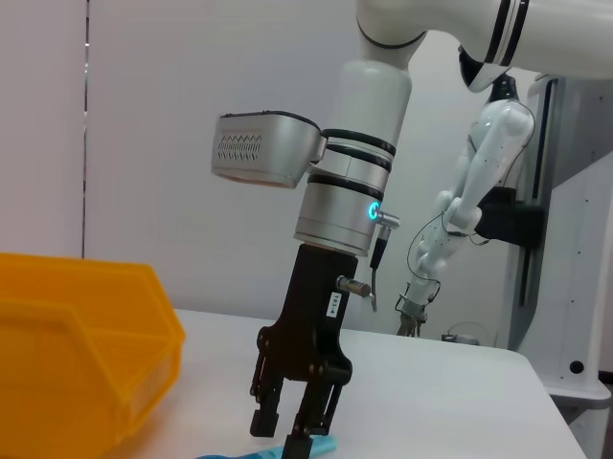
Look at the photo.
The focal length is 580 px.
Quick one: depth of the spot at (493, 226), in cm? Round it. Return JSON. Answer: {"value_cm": 196}
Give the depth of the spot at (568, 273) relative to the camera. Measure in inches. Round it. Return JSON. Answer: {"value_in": 76}
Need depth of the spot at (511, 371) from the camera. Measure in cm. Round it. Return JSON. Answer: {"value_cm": 66}
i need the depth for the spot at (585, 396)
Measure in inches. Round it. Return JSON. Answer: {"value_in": 76}
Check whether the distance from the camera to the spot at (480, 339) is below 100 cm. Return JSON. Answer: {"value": false}
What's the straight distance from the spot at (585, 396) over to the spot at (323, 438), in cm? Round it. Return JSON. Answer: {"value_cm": 178}
